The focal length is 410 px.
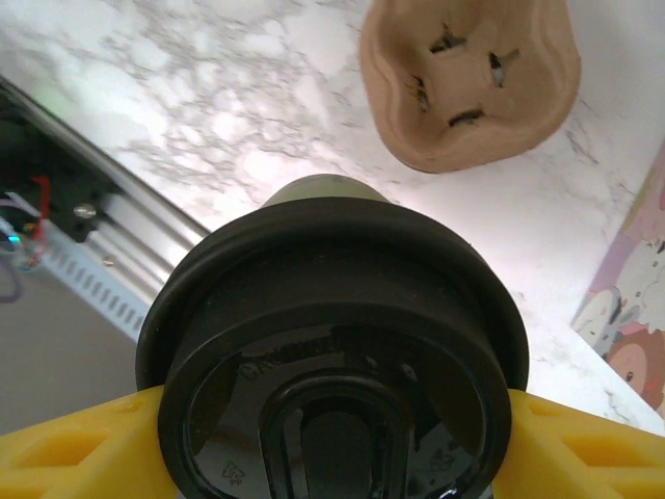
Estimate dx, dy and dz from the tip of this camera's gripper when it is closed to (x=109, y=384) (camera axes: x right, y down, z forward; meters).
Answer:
(-0.224, 0.095, 0.313)

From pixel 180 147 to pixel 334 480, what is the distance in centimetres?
32.2

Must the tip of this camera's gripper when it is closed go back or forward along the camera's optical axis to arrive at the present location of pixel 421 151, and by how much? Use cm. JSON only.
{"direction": "forward", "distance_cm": 13.2}

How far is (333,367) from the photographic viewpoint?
7.5 centimetres

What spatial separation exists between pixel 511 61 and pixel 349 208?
0.669ft

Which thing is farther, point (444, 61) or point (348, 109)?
point (348, 109)

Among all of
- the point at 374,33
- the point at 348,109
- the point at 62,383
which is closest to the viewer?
the point at 374,33

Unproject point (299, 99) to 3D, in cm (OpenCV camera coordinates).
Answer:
(-2.5, -11.8, 31.5)

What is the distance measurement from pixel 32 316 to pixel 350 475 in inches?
18.16

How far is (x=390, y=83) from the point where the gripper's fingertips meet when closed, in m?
0.186

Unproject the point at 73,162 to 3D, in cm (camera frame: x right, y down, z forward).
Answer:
(-23.2, -8.1, 36.3)

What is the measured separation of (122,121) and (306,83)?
17.0 centimetres

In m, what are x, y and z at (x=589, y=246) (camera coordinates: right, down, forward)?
(0.179, -0.004, 0.283)

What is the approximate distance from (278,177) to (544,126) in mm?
194

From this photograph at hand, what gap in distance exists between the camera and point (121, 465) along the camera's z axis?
0.217ft

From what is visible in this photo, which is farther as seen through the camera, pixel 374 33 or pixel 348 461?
pixel 374 33

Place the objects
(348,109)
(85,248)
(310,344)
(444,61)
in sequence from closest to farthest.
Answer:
1. (310,344)
2. (444,61)
3. (348,109)
4. (85,248)

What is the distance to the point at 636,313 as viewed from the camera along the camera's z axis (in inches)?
8.78

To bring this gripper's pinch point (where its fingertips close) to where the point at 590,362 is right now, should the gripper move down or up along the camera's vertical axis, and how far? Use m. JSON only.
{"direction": "down", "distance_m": 0.044}

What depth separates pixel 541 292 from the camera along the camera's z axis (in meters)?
0.295

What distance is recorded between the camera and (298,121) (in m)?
0.318

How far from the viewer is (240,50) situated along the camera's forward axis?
320 millimetres

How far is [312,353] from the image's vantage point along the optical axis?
74mm

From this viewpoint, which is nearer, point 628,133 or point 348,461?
point 348,461

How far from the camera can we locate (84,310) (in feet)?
1.311

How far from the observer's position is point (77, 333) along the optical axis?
40.8cm
